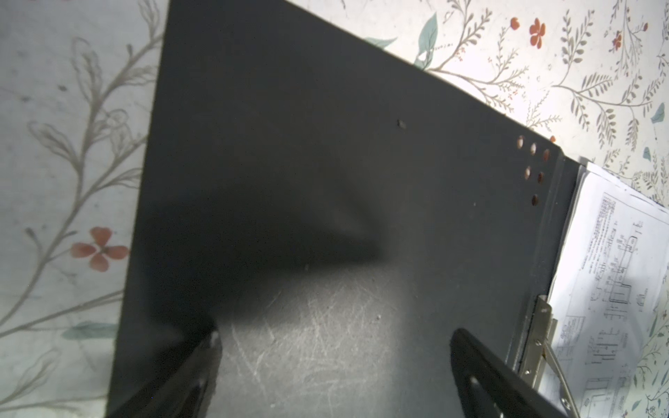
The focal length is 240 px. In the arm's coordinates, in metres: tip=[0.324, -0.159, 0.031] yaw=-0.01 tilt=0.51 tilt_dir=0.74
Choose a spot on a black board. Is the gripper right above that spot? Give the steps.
Black board: at (326, 181)
Spot straight below the gripper: (317, 318)
Error right in the picture ≈ 0.004 m
Error up in the picture ≈ 0.060 m
Picture right, in the arm's axes = (cos(yaw), sin(yaw)) = (cos(-0.01), sin(-0.01)) = (1.000, -0.010)
Picture up, in the arm's axes = (-sin(yaw), cos(yaw)) = (0.010, 1.000)
Move = error right × picture right + error up × picture up = 0.004 × (1.000, -0.010) + 0.060 × (0.010, 1.000) = (0.005, 0.060) m
Target = tip + move = (0.324, -0.159) + (0.005, 0.060) = (0.329, -0.099) m
Distance to move = √(0.005² + 0.060²) = 0.060 m
Lined up (within 0.02 m)? 0.060 ≥ 0.02, so no
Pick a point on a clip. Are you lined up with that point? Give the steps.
Clip: at (539, 336)
Spot straight below the gripper: (317, 318)
Error right in the picture ≈ 0.185 m
Error up in the picture ≈ -0.055 m
Picture right, in the arm's axes = (cos(yaw), sin(yaw)) = (cos(-0.01), sin(-0.01)) = (1.000, -0.010)
Picture up, in the arm's axes = (-sin(yaw), cos(yaw)) = (0.010, 1.000)
Move = error right × picture right + error up × picture up = 0.185 × (1.000, -0.010) + (-0.055) × (0.010, 1.000) = (0.184, -0.057) m
Target = tip + move = (0.324, -0.159) + (0.184, -0.057) = (0.508, -0.216) m
Distance to move = √(0.184² + (-0.057)²) = 0.193 m
Lined up (within 0.02 m)? 0.193 ≥ 0.02, so no
